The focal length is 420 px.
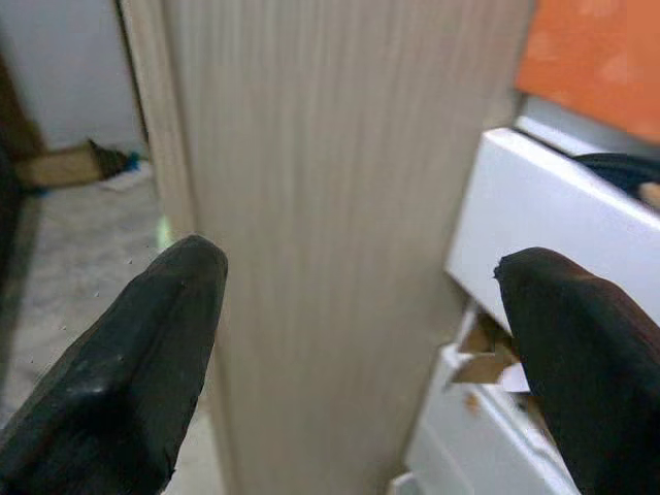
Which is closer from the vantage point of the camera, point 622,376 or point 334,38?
point 622,376

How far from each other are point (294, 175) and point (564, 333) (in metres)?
0.208

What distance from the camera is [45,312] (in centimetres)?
113.9

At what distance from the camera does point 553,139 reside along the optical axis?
315 millimetres

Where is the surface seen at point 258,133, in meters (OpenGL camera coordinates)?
(-0.039, 0.063, -0.235)

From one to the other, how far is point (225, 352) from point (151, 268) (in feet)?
0.880

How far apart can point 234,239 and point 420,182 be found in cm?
14.7

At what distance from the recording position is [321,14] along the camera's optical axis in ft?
0.698

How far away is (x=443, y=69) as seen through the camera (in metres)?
0.267

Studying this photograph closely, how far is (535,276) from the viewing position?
87 millimetres

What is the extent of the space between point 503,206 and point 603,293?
288 millimetres

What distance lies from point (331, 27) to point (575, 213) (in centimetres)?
20.4

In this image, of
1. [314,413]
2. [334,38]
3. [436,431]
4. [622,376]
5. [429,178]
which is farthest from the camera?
[436,431]

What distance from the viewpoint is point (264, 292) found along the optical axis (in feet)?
1.034

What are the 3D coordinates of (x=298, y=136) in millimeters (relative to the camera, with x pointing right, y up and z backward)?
(-18, 65, -248)

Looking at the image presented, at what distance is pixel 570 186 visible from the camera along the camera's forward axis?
0.285 m

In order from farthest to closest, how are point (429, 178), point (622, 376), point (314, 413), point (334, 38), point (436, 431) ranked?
point (436, 431)
point (314, 413)
point (429, 178)
point (334, 38)
point (622, 376)

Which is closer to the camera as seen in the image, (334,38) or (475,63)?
(334,38)

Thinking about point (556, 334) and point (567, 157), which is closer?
point (556, 334)

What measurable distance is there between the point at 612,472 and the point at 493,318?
38.4cm

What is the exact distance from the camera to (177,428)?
0.072m

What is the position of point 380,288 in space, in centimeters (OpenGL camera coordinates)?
(4.7, -3.8, -37.9)

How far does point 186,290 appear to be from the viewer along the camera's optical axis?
0.073 m
